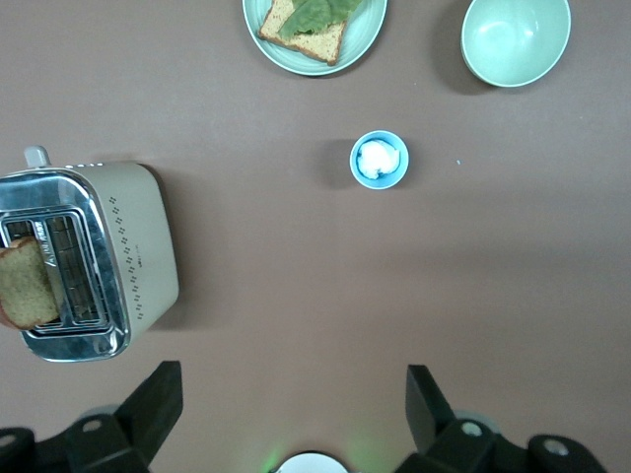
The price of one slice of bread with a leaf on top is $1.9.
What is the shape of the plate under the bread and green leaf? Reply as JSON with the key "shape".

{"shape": "round"}

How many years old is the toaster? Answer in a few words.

Can't tell from the photo.

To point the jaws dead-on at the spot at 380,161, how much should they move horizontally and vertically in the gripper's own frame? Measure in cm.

9.7 to the right / 14.2 up

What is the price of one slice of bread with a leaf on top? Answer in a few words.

$1.9

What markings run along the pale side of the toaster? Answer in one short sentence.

It has rows of small dark marks.

